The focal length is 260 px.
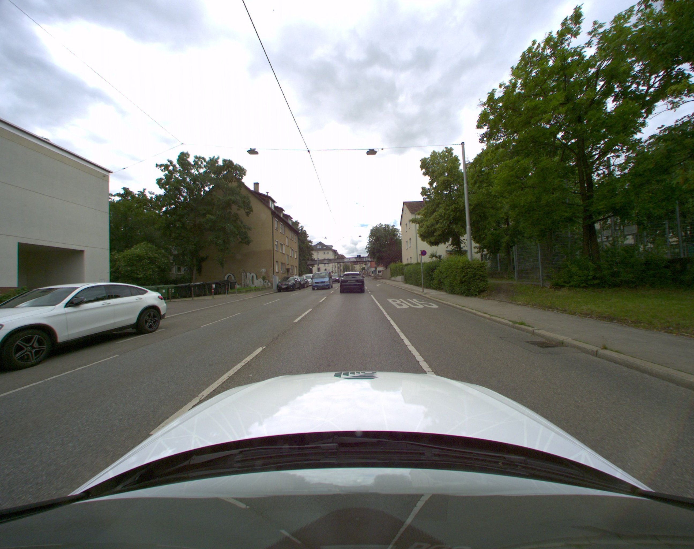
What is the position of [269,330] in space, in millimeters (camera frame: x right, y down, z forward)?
(-2260, 1555, 7104)

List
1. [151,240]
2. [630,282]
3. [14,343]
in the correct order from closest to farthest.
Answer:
1. [14,343]
2. [630,282]
3. [151,240]

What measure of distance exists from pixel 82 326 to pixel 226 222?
81.4 feet

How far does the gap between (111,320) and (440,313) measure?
32.3ft

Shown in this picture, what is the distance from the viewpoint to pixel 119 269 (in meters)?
26.4

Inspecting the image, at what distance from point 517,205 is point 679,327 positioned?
811cm

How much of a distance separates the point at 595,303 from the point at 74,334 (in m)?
13.6

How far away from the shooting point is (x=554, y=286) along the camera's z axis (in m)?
11.6

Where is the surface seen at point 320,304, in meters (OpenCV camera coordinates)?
(-1.56, 1.58, 13.04)

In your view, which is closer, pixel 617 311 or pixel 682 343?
pixel 682 343

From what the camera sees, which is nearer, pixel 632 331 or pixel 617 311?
pixel 632 331

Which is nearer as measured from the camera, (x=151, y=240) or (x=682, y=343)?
(x=682, y=343)

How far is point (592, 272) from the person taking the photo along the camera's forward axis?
1047cm

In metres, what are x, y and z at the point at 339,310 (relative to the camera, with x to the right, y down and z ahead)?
(-0.50, 1.54, 10.88)

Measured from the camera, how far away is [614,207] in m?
9.21

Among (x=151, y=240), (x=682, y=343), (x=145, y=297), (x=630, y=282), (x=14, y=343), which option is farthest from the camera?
(x=151, y=240)

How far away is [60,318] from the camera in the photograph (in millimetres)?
5557

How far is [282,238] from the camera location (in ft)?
125

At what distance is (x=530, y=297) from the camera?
34.2ft

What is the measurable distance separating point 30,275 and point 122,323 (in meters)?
18.7

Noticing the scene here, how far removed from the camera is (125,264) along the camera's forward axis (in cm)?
2632

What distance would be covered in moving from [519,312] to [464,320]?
1.91 m

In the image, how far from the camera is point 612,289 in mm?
10058
